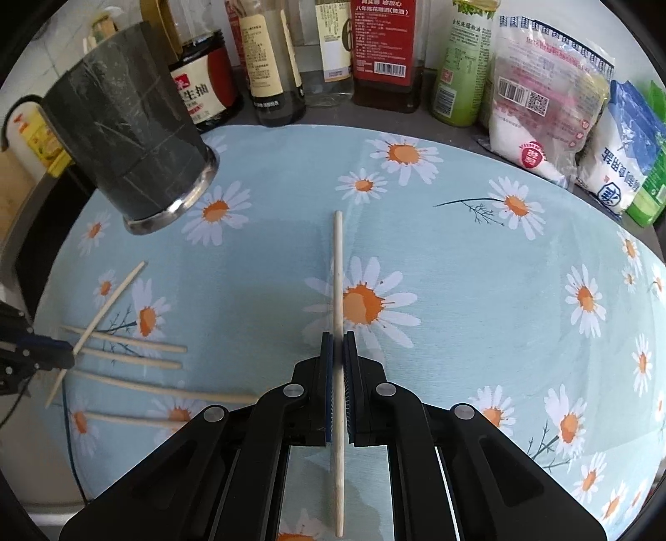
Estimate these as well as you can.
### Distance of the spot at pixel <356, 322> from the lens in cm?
About 13.8 centimeters.

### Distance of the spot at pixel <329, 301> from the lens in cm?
About 14.4 centimeters.

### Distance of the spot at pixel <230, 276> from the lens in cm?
About 15.6 centimeters.

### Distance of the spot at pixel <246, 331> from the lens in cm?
About 14.0 centimeters.

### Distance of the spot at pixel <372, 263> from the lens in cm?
About 15.2 centimeters.

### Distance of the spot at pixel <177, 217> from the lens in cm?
About 18.3 centimeters.

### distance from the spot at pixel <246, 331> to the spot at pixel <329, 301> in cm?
About 5.1 centimeters.

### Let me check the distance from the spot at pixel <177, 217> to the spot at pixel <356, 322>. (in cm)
About 16.8 centimeters.

